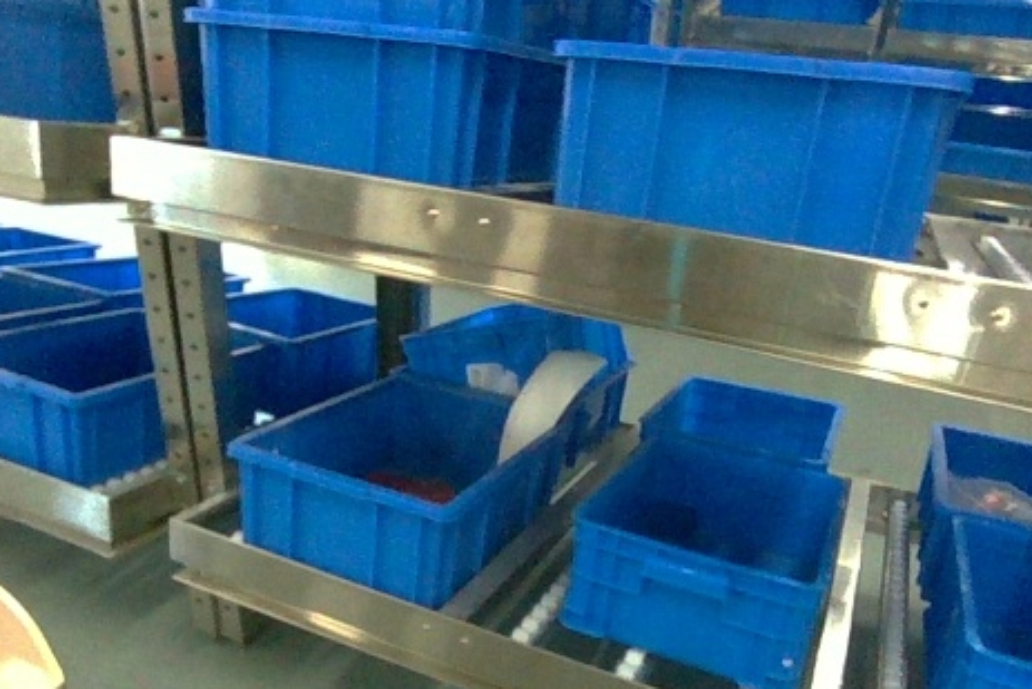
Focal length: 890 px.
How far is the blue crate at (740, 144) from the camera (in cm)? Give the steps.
Physical span ≈ 32.9 cm
Edge pixels: (565, 126), (937, 166)
Span in the image = sqrt((937 - 565)^2 + (166 - 126)^2) = 374 px
Depth = focal length * physical span / span in the image = 890 * 32.9 / 374 = 78.3 cm
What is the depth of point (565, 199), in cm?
88.1
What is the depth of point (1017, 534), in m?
1.32
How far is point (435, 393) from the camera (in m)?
1.62
